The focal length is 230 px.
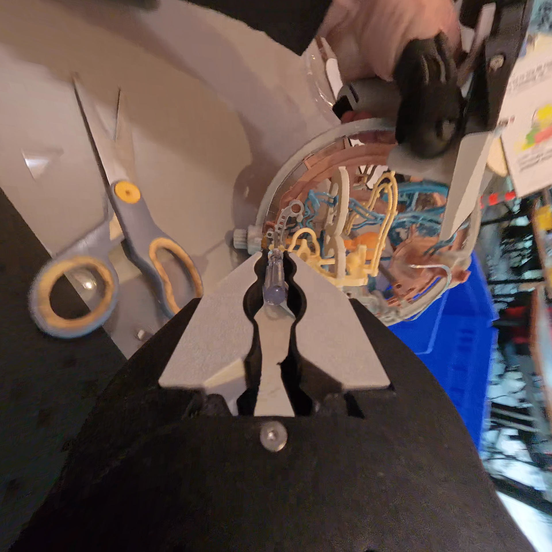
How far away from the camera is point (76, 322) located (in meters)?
0.141

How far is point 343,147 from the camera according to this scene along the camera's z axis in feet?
0.650

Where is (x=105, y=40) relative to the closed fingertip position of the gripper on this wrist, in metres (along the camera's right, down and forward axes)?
(-0.140, -0.179, 0.038)

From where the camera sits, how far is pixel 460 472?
0.048 metres

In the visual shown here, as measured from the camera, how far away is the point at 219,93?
9.84 inches

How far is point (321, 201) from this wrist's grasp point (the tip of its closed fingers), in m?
0.075

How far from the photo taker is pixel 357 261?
0.600ft

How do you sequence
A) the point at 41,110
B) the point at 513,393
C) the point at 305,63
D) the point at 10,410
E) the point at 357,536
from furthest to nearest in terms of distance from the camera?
the point at 513,393 > the point at 305,63 > the point at 41,110 > the point at 10,410 > the point at 357,536

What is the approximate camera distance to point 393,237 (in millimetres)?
246

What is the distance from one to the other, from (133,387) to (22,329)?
0.129 meters

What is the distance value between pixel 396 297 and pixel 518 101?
316 mm

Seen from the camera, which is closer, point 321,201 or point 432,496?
point 432,496

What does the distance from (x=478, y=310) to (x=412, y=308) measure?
38.2cm

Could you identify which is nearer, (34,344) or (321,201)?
(34,344)

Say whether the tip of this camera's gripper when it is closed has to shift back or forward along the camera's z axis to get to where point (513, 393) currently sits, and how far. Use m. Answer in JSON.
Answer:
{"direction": "forward", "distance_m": 3.142}

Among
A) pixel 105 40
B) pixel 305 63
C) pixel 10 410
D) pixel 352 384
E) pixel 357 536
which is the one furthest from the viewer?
pixel 305 63

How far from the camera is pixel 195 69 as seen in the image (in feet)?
0.774

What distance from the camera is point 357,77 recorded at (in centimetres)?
20.1

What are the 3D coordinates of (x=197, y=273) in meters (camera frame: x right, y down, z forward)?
(-0.069, -0.002, 0.204)

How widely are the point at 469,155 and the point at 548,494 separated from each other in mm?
3546

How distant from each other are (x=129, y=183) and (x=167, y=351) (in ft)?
0.530

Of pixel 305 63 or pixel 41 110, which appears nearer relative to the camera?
pixel 41 110

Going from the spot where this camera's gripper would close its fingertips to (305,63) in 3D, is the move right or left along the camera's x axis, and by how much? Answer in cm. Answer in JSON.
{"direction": "right", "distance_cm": 4.4}

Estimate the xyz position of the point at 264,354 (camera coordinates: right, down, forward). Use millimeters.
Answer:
(-13, 85, 252)

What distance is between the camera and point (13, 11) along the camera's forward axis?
15.9 centimetres

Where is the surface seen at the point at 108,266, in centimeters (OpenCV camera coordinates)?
(-11.4, -0.7, 15.7)

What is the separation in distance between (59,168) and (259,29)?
0.615ft
